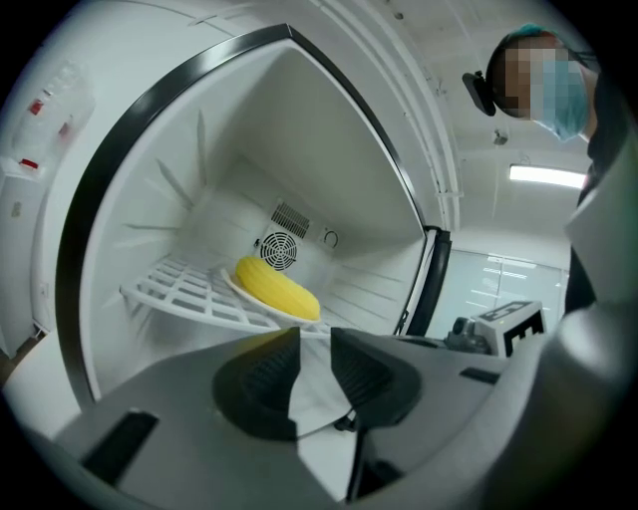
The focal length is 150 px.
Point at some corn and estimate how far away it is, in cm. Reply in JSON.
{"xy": [269, 286], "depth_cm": 18.0}
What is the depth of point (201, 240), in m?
0.222
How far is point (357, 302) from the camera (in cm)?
33.3
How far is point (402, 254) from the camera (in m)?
0.304
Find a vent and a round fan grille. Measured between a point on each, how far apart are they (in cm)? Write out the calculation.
Vent: pixel (284, 215), depth ≈ 31.1 cm
Round fan grille: pixel (277, 247), depth ≈ 30.7 cm
Offset in the image plane ≈ 7.0 cm
Depth offset = 31.1 - 30.7 = 0.4 cm
Total distance = √(offset in the image plane² + depth offset²) = √(7.0² + 0.4²) = 7.0 cm
